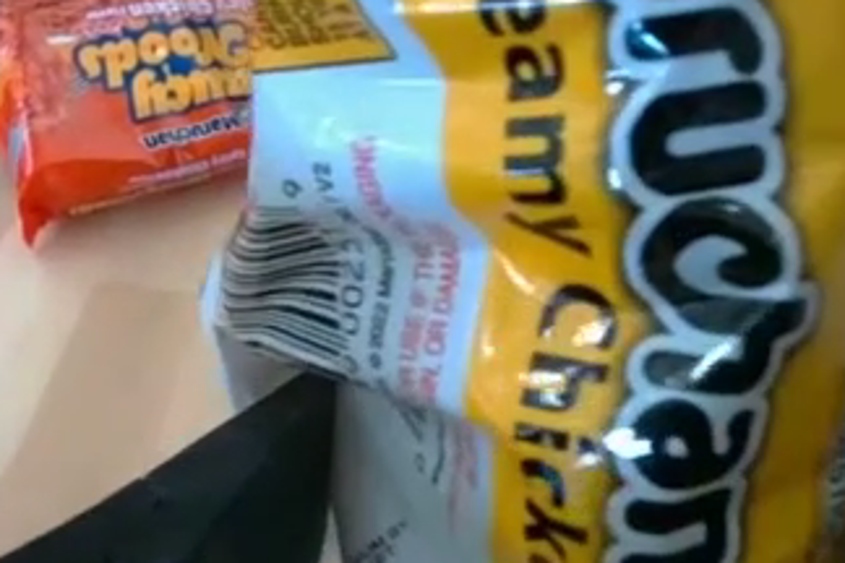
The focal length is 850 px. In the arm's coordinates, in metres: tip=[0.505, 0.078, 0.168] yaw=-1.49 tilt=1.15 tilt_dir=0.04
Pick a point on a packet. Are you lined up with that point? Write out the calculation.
Packet: at (645, 228)
Where the gripper would land if lowered straight down: (520, 407)
Offset right in the picture ≈ 0.002 m
Offset up in the picture ≈ -0.016 m, after correcting for the viewing angle (in raw pixels, the point is above the landing spot)
Picture right, in the arm's axes = (cos(yaw), sin(yaw)) = (cos(-1.49), sin(-1.49)) = (0.081, -0.997)
Picture up, in the arm's axes = (-sin(yaw), cos(yaw)) = (0.997, 0.081)
Move = offset right × picture right + offset up × picture up = 0.002 × (0.081, -0.997) + (-0.016) × (0.997, 0.081) = (-0.016, -0.003) m
Goal = tip + move = (0.505, 0.078) + (-0.016, -0.003) = (0.489, 0.075) m
Distance to move = √((-0.016)² + (-0.003)²) = 0.016 m
Lined up (within 0.02 m)? 0.016 < 0.02, so yes
